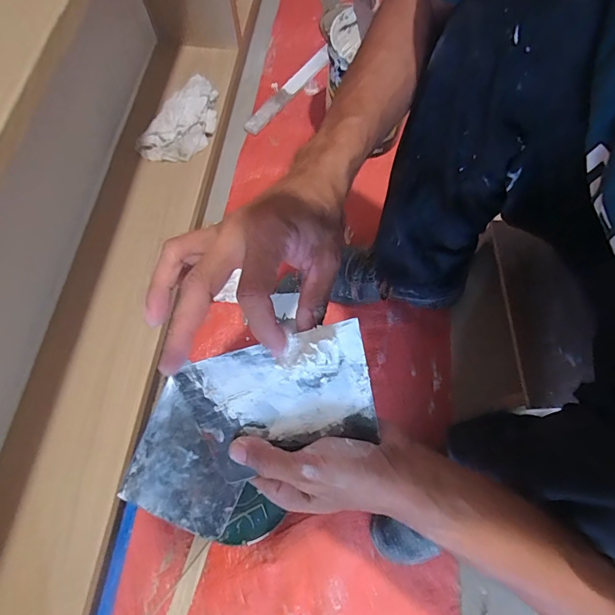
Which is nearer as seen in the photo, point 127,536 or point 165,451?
point 165,451

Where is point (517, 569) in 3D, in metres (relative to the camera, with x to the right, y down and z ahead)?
(0.129, 0.161, 0.242)

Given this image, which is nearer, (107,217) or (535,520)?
(535,520)

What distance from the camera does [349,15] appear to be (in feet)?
2.299

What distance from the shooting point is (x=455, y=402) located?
62.1cm

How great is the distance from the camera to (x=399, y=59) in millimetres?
335

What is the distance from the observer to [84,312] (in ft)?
1.888

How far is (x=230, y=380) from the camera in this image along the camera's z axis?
0.281 meters

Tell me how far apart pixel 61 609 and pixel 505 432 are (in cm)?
53.4

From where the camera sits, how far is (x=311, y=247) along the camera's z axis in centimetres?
26.4

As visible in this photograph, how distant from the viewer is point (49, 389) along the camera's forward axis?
21.49 inches

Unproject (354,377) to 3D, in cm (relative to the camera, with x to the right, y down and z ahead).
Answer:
(3.1, 4.7, 26.1)

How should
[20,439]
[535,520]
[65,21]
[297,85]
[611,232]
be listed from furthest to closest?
[297,85] > [20,439] > [65,21] > [535,520] > [611,232]

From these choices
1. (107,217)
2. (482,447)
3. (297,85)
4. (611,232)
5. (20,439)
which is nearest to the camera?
(611,232)

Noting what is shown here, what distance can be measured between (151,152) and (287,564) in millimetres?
680

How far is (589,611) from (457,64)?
370 millimetres

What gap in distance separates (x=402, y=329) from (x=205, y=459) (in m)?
0.455

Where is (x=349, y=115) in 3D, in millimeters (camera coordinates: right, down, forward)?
(32, -150, 307)

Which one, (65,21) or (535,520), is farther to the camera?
(65,21)

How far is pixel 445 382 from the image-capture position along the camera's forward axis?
645mm

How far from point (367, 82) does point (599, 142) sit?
0.587ft

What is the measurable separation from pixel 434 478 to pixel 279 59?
985 millimetres

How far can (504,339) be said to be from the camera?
2.145ft
